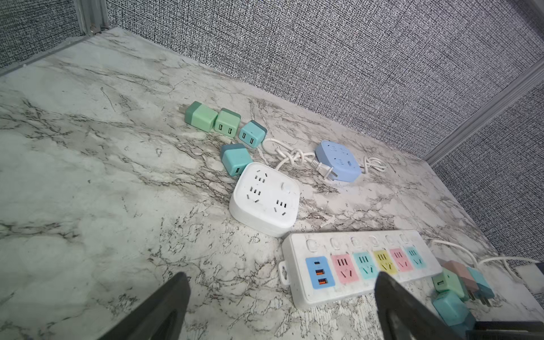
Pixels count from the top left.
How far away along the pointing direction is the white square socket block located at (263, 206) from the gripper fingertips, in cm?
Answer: around 14.7 cm
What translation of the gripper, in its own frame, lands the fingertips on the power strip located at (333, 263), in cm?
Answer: right by 7.1 cm / down by 12.1 cm / forward by 10.8 cm
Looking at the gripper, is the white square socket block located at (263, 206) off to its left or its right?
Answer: left
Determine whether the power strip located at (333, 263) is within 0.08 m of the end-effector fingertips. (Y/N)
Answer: N
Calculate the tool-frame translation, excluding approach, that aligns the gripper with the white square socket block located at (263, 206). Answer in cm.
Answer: left by 1.9 cm / down by 6.4 cm
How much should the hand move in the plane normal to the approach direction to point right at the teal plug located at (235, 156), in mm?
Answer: left by 68 mm / down by 26 mm
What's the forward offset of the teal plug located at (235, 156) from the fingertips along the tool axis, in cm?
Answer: around 21.7 cm
